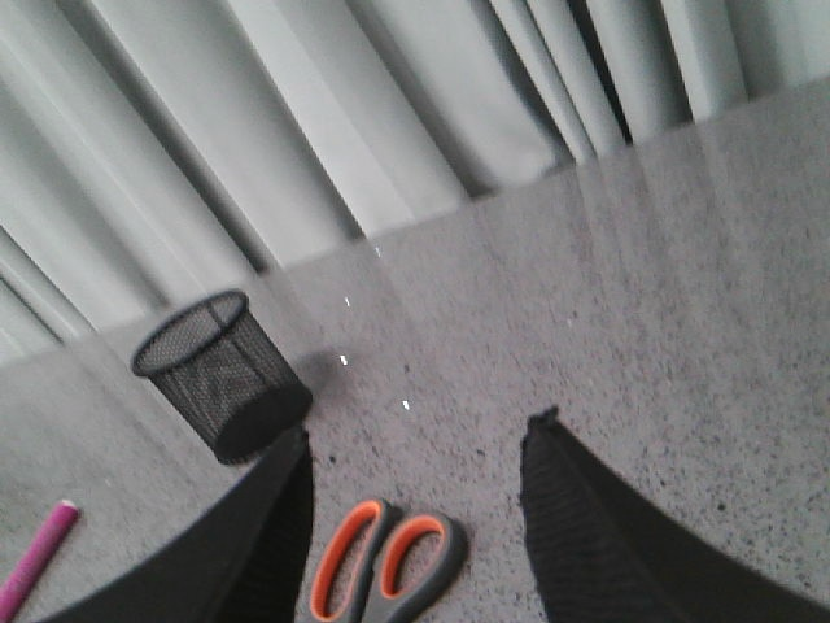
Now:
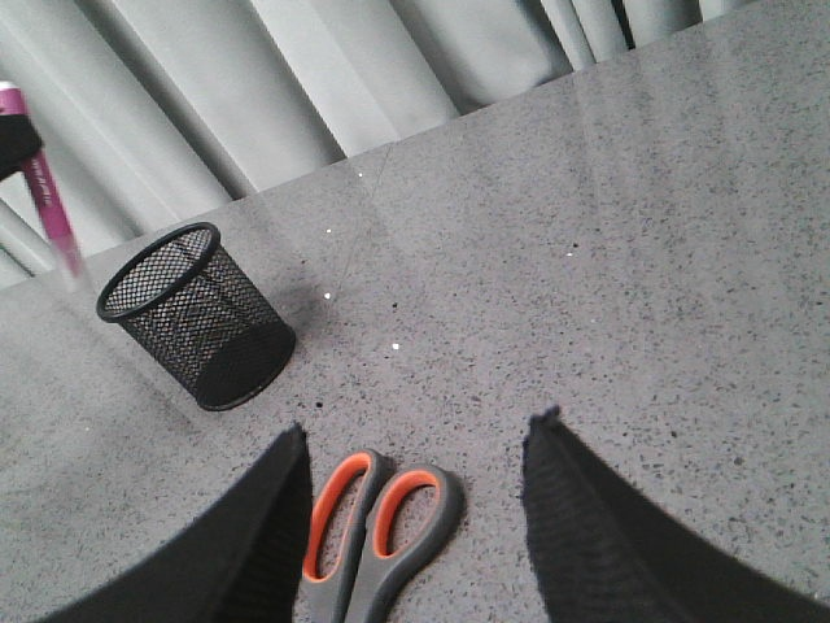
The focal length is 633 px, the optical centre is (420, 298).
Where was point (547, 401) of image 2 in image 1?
hidden
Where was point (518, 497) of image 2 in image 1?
[517, 540]
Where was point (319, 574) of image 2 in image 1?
[328, 613]
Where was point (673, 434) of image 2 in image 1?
[662, 483]
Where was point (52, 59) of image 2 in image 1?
[102, 142]
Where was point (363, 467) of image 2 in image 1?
[372, 515]
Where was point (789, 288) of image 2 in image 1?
[768, 352]
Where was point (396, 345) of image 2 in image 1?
[406, 403]
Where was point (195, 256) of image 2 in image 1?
[222, 319]
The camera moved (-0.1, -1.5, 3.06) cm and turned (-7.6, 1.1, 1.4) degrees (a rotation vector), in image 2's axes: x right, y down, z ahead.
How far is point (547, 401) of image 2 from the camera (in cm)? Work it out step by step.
In image 1: hidden, so can't triangulate
Estimated depth ≈ 30.8 cm
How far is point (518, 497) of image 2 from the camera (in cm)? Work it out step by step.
In image 1: (517, 540)
Lens distortion: small
With the camera's turn undone = (517, 540) rotated by (7.6, -1.1, -1.4) degrees = (506, 445)
Parallax in y = 445 - 497 = -52 px
Pixels from centre = 445 - 298 = 147 px
Depth = (focal length × move down - pixels from centre × move ahead) / parallax = (633 × (-1.5) - 147 × 3.06) / (-52) = (-949.5 - 449.82) / (-52) = -1399.32 / (-52) = 26.9 cm
